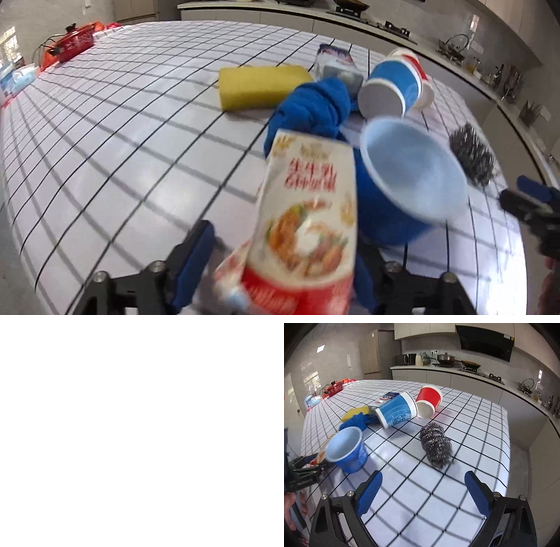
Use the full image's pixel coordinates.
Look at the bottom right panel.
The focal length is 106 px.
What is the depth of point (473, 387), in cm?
116.8
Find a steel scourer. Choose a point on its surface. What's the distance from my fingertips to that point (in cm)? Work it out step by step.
Where the fingertips would meet: pixel (424, 471), depth ≈ 12.9 cm
Steel scourer: pixel (435, 443), depth ≈ 15.7 cm
Ahead = object depth - fingertip depth = 15.7 - 12.9 = 2.8 cm
Right of the fingertips ≈ 1.8 cm
Down from the fingertips ≈ -3.4 cm
Straight-line distance = √(ahead² + right² + down²) = √(2.8² + 1.8² + (-3.4)²) = 4.8 cm
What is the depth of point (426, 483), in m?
0.148
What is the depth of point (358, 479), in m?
0.147
